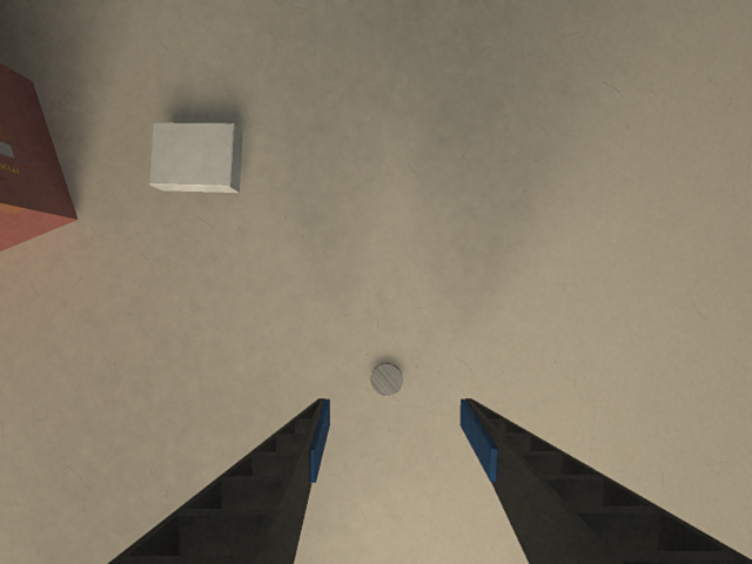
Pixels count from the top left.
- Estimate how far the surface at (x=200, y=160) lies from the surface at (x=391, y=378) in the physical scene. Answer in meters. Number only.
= 0.170
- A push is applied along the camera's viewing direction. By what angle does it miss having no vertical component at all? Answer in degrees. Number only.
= 86
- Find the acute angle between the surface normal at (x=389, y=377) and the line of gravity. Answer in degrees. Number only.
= 0
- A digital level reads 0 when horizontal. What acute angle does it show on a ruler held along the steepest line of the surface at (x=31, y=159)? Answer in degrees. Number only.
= 90
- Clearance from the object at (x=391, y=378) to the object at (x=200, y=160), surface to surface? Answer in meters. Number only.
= 0.135
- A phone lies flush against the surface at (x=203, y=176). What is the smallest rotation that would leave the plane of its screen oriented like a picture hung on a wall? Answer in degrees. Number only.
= 90
